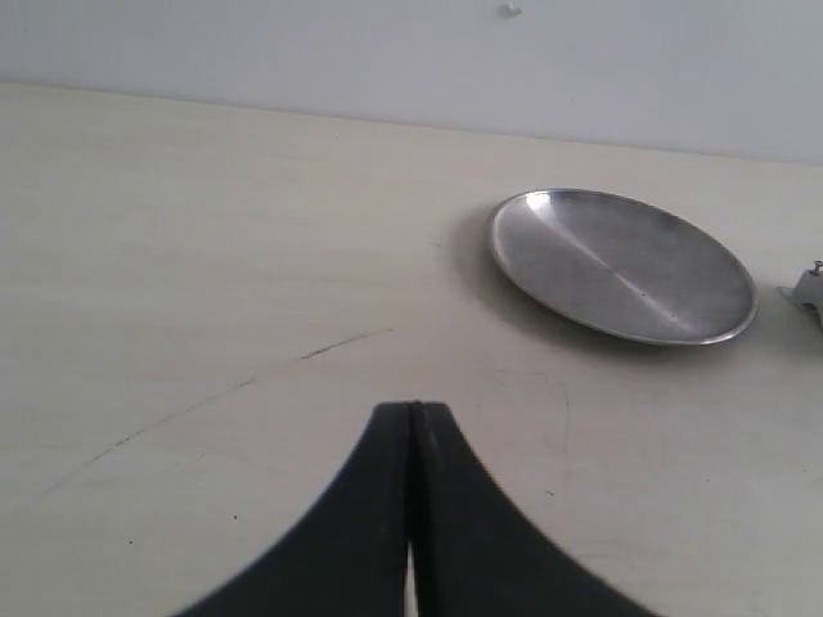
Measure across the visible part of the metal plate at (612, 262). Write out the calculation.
True size: about 19.9 cm
Edge pixels: (490, 223), (755, 311)
Size in pixels = sqrt((755 - 490)^2 + (311 - 223)^2) = 279 px
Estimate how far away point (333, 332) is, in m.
0.398
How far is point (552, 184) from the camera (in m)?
0.612
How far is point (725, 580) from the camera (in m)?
0.294
